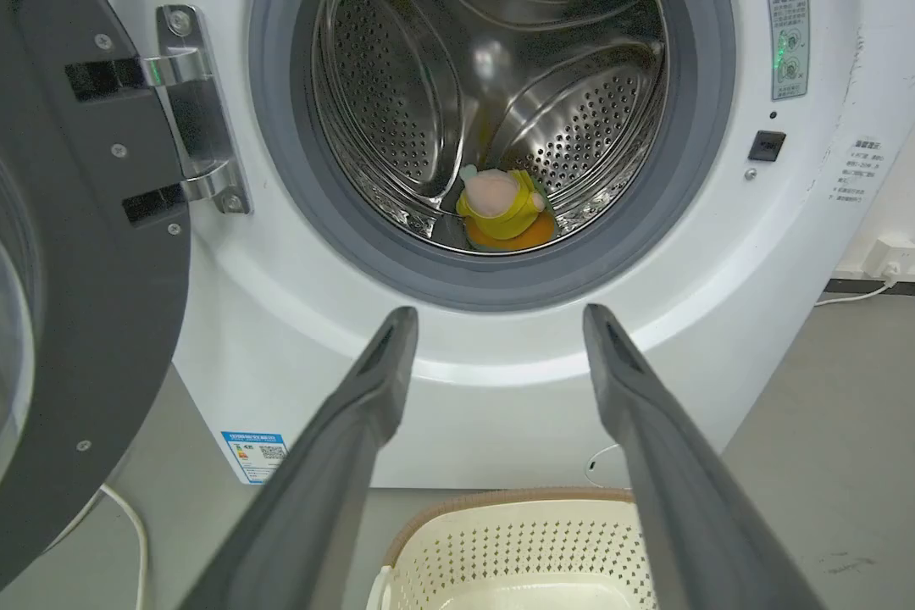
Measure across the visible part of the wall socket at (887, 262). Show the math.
Real size ≈ 11.3 cm
Edge pixels: (878, 278), (903, 237)
Apparent size = √((903 - 878)² + (278 - 237)²) = 48 px
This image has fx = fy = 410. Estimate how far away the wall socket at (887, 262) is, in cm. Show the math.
Distance from the camera = focal length · real size / apparent size = 410 · 11.3 / 48 = 96.5 cm
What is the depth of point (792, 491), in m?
0.595
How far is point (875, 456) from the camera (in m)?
0.651
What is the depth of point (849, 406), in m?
0.732
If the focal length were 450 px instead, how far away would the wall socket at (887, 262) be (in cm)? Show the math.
Distance from the camera = focal length · real size / apparent size = 450 · 11.3 / 48 = 105.9 cm
